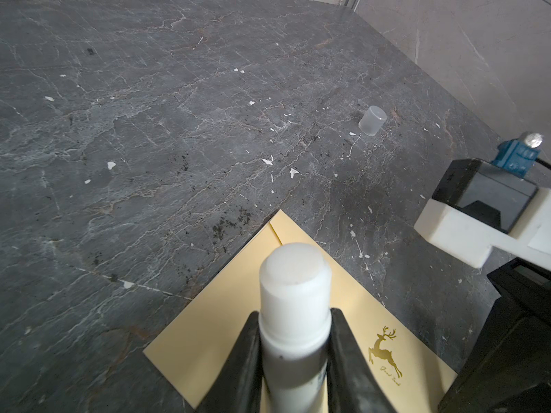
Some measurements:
Depth reading at the spot at (x=164, y=35)? -> About 0.255 metres.
What's the distance between the spot at (x=85, y=142) and the spot at (x=428, y=166)? -> About 0.350 metres.
What is the direct line distance between the spot at (x=91, y=261) and the spot at (x=188, y=65)? -> About 0.196 metres.
quick q: the spot at (x=428, y=166) under 0.37 metres from the cam? -> Yes.
How far away does the spot at (x=512, y=46) sit from the point where this was shot? -> About 0.407 metres.
